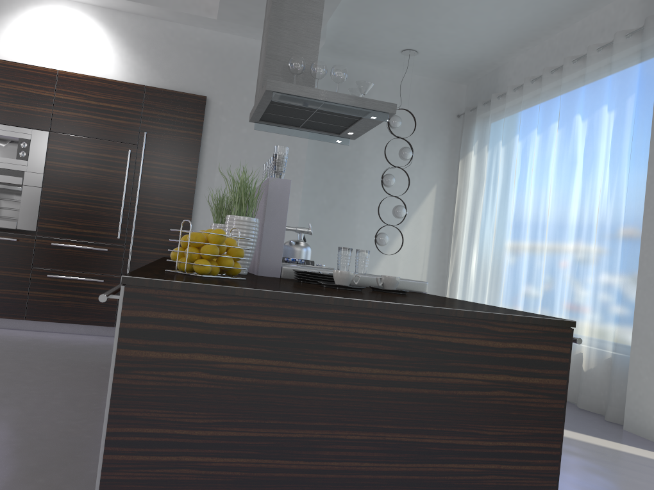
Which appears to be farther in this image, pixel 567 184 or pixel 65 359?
pixel 567 184

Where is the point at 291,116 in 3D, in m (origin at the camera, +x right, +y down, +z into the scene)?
(-0.27, -0.99, 4.36)

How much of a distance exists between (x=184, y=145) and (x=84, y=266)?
153cm

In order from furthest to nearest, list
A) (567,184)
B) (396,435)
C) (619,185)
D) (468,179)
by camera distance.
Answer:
(468,179) > (567,184) > (619,185) > (396,435)

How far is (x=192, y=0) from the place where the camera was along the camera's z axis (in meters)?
5.50

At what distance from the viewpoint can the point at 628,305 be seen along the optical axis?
4.25 meters

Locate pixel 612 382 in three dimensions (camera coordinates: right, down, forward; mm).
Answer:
(2151, 1033, 4282)

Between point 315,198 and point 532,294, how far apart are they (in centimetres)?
281

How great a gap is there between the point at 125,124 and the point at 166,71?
0.69 metres

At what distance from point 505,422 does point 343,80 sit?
9.45 ft

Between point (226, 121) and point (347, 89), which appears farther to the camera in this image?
point (347, 89)

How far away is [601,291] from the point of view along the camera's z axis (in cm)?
455

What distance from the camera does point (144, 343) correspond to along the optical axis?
138 cm

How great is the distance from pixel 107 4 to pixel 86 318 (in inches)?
120

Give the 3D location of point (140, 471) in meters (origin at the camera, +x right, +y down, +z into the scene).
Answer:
(-0.45, 0.55, 1.38)

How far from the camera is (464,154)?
713 cm

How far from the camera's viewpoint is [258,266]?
257 centimetres

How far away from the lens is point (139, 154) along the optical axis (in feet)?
18.4

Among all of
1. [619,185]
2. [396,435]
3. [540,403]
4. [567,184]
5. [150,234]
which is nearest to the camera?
[396,435]

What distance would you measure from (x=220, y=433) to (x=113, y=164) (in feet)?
15.3

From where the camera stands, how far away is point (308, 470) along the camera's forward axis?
1480 millimetres

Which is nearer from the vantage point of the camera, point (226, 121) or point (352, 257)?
point (226, 121)

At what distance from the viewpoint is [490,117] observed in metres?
6.57
